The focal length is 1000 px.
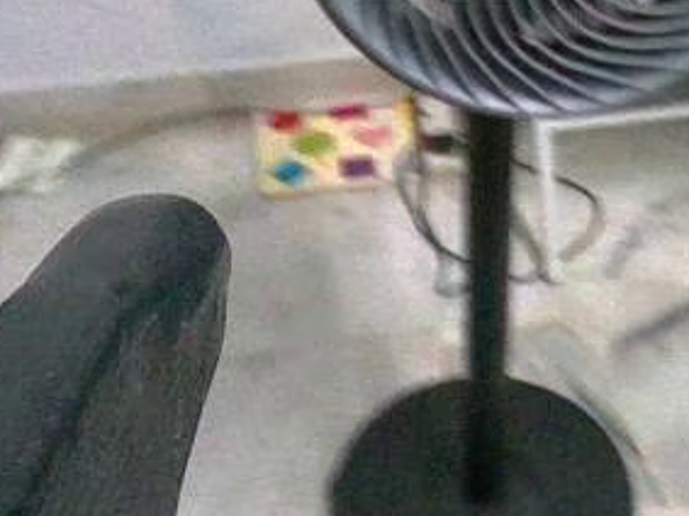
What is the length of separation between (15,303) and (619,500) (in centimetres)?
92.6

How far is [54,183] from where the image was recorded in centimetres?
132.8

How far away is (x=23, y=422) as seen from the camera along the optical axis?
0.066 meters

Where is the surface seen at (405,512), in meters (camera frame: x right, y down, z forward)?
(0.059, 0.236, 0.935)

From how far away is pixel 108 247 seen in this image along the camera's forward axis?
0.088 meters

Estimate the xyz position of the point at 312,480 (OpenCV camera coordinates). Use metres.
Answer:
(-0.027, 0.216, 0.990)

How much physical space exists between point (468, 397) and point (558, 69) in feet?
1.350

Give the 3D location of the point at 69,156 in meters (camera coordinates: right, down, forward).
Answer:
(-0.357, -0.134, 1.364)

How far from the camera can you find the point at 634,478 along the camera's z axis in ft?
3.156

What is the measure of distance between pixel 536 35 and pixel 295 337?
68.3 centimetres

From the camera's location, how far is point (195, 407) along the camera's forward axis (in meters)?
0.100

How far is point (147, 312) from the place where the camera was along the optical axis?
8.0 cm

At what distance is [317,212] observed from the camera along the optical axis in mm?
1260

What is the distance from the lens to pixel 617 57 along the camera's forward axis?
19.09 inches

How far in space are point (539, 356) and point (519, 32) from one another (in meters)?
0.643

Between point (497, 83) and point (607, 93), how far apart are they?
5.8 cm

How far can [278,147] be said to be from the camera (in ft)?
4.451
